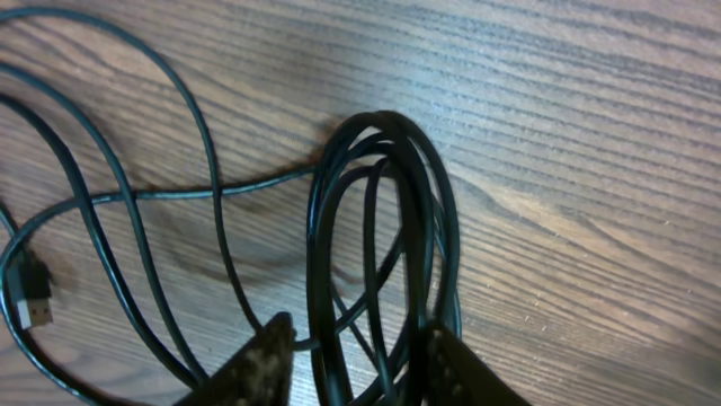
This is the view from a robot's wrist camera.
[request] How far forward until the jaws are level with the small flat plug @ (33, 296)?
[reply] 70 mm
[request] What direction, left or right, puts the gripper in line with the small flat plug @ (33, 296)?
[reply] Left
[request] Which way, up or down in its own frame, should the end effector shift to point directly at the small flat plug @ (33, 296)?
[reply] Down
